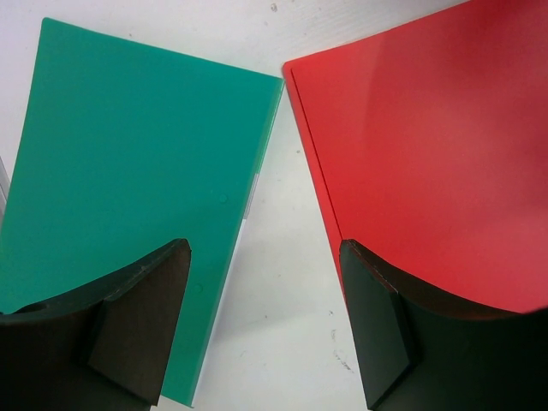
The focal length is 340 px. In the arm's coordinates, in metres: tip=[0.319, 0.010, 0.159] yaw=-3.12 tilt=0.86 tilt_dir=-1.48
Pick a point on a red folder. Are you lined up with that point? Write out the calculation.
Red folder: pixel (421, 116)
Spot straight below the gripper: (286, 222)
Error right in the image: about 0.118 m
Error up in the image: about 0.091 m
Image right, in the arm's axes = (cos(yaw), sin(yaw)) = (cos(-3.12), sin(-3.12)) = (-1.000, -0.022)
Image up, in the arm's axes = (-sin(yaw), cos(yaw)) = (0.022, -1.000)
Move = error right * image right + error up * image up = 0.118 * (-1.000, -0.022) + 0.091 * (0.022, -1.000) = (-0.116, -0.094) m
Target = tip + move = (0.319, 0.010) + (-0.116, -0.094) = (0.203, -0.084) m
Distance to move = sqrt((-0.116)^2 + (-0.094)^2) = 0.149 m
Lined up (within 0.02 m)? 0.149 >= 0.02, so no
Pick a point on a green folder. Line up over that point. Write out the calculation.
Green folder: pixel (143, 140)
Spot straight below the gripper: (286, 222)
Error right in the image: about -0.128 m
Error up in the image: about 0.076 m
Image right, in the arm's axes = (cos(yaw), sin(yaw)) = (cos(-3.12), sin(-3.12)) = (-1.000, -0.022)
Image up, in the arm's axes = (-sin(yaw), cos(yaw)) = (0.022, -1.000)
Move = error right * image right + error up * image up = -0.128 * (-1.000, -0.022) + 0.076 * (0.022, -1.000) = (0.130, -0.073) m
Target = tip + move = (0.319, 0.010) + (0.130, -0.073) = (0.449, -0.063) m
Distance to move = sqrt(0.130^2 + (-0.073)^2) = 0.149 m
Lined up before moving (within 0.02 m)? 0.149 >= 0.02, so no
